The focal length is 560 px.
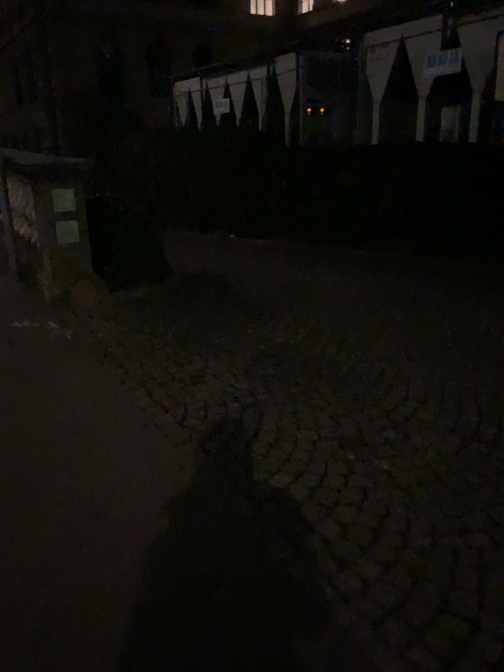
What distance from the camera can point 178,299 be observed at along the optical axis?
4699 millimetres

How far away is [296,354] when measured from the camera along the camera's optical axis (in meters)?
3.57

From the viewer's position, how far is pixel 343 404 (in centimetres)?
289

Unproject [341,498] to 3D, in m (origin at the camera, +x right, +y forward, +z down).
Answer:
(0.35, 2.13, 0.65)

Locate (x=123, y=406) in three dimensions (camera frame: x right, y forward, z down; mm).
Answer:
(-644, 2811, 395)

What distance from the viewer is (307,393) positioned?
3.00m

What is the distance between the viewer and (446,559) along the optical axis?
5.99ft

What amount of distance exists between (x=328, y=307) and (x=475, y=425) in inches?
86.2

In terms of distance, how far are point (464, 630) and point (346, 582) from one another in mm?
352

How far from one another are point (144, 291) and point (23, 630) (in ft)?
11.5

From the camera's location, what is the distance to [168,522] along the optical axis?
1987 mm

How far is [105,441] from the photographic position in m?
2.50

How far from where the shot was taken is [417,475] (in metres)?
2.28

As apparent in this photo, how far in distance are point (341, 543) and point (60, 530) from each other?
3.21 feet

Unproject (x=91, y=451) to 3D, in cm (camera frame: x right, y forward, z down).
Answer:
(-69, 242, 53)

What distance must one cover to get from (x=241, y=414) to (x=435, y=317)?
2.39 meters

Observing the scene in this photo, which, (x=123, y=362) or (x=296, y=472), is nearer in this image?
(x=296, y=472)

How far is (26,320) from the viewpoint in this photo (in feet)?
13.0

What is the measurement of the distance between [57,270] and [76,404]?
1.93 m
